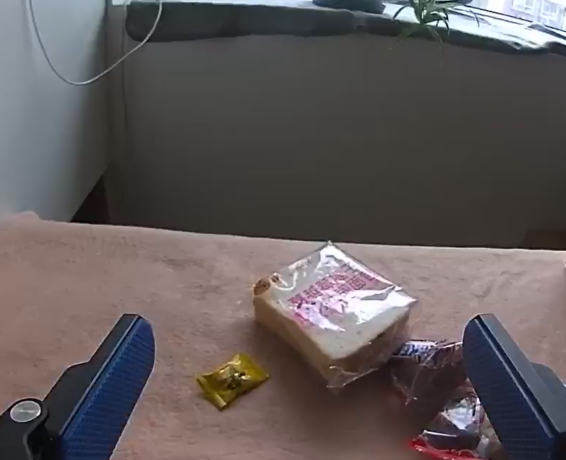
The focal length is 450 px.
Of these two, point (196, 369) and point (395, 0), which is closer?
point (196, 369)

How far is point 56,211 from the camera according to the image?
2.066ft

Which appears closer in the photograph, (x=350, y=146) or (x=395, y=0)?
(x=350, y=146)

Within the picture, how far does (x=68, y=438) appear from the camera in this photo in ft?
0.227

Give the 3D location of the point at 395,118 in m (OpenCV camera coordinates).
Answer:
(0.218, -0.214, 0.825)

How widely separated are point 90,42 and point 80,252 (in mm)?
439

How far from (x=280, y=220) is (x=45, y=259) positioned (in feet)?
1.960

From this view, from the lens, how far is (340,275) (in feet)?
1.147

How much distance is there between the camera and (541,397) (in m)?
0.073

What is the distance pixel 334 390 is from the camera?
0.311 m

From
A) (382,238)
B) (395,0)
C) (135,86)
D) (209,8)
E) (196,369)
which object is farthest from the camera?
(395,0)

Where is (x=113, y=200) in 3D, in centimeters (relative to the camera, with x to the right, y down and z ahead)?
(-37.1, -6.0, 92.1)

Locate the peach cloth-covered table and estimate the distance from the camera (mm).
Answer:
(43, 282), 375 mm

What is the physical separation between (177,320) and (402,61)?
63.9 cm

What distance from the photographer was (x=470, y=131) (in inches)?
33.12

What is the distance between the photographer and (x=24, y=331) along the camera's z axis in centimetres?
32.3

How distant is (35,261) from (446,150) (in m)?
0.774

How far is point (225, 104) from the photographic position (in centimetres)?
80.6

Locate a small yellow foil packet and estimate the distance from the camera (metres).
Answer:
(232, 380), 0.302 metres
